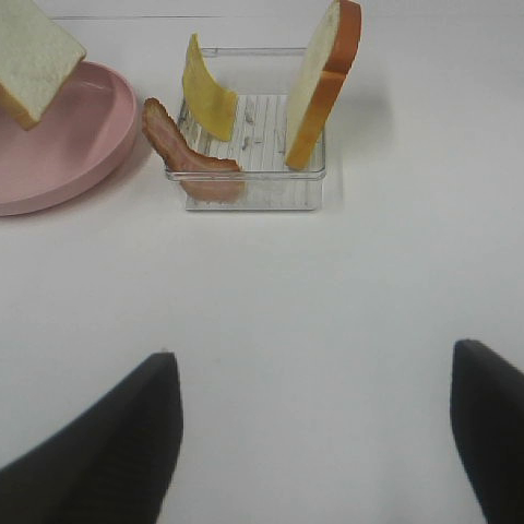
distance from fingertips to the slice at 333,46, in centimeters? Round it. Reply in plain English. The Euclidean distance from the gripper fingertips to the slice at 333,46 is 33 cm.
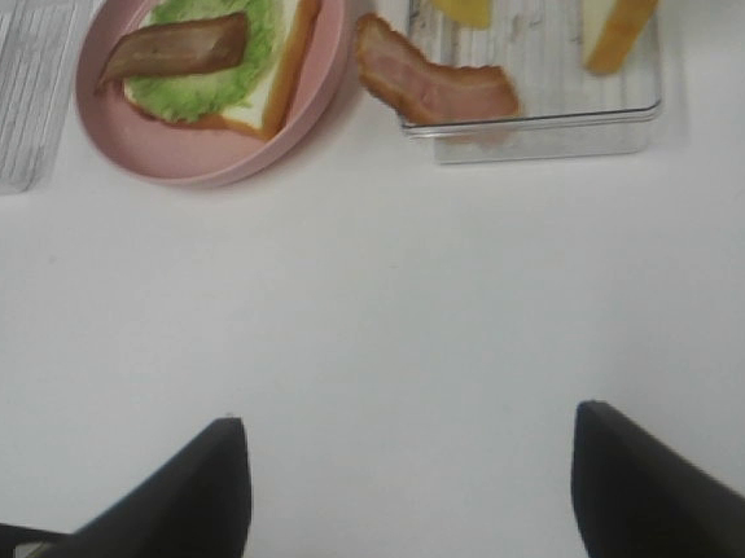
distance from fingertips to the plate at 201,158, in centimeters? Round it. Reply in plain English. The Euclidean distance from the gripper fingertips to the plate at 201,158 is 36 cm.
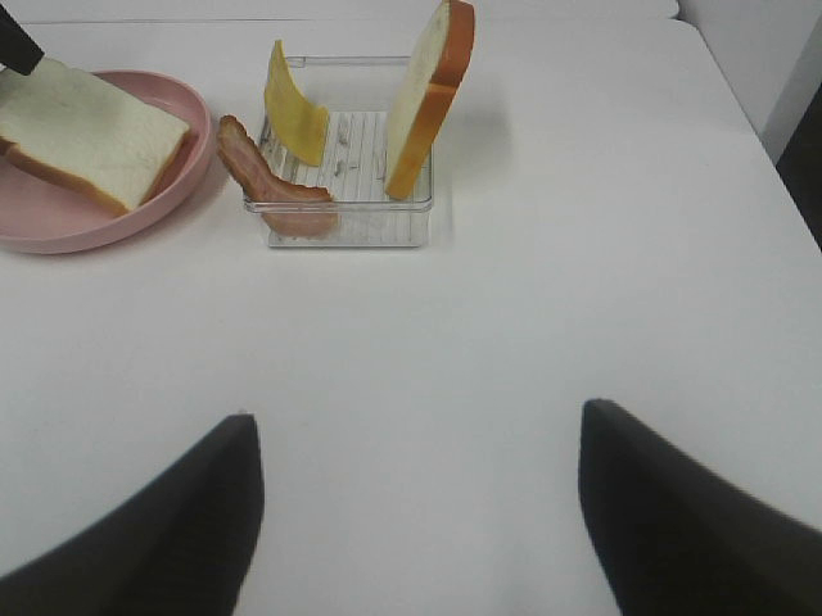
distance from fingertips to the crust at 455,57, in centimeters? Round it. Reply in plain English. The Euclidean distance from the gripper fingertips to the crust at 455,57 is 33 cm.
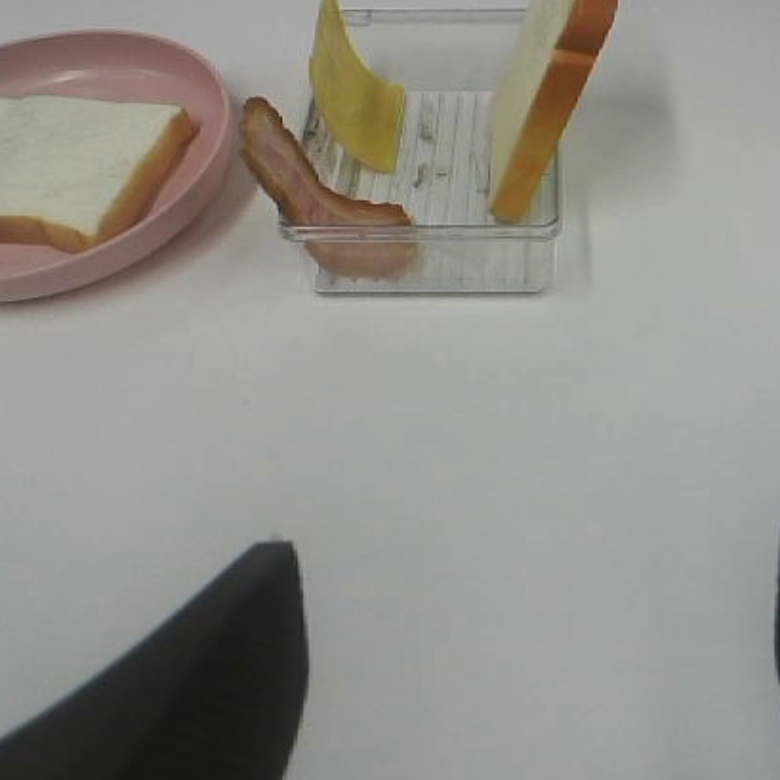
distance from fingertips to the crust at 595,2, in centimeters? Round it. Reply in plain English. The Euclidean distance from the gripper fingertips to the crust at 595,2 is 33 cm.
